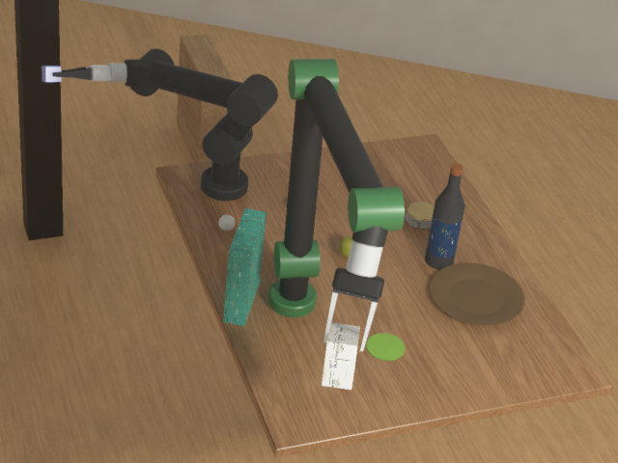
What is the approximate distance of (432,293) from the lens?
353.5cm

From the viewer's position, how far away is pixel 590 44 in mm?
6038

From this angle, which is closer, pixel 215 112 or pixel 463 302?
pixel 463 302

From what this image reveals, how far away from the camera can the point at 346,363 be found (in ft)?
9.299

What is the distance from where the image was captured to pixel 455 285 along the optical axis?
358.7cm

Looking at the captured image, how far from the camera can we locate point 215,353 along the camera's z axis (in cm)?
467.0

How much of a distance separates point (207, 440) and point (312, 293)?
3.531 feet

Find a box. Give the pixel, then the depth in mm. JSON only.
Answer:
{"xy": [340, 356], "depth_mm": 2833}

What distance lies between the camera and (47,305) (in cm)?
478.0

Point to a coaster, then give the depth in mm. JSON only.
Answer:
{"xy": [385, 346], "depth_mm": 3380}

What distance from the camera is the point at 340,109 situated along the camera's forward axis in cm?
301.8

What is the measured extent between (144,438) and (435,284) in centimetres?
124.1

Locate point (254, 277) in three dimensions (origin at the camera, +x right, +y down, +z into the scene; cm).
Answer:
(-13.2, 11.1, 340.2)

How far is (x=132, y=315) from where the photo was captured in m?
4.778

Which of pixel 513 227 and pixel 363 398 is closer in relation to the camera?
pixel 363 398

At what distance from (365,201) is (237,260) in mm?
545

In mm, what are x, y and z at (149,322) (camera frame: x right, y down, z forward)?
(-540, 309, 4759)

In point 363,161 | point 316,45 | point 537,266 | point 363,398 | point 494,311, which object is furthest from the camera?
point 316,45

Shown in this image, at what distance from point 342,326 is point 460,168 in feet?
2.234
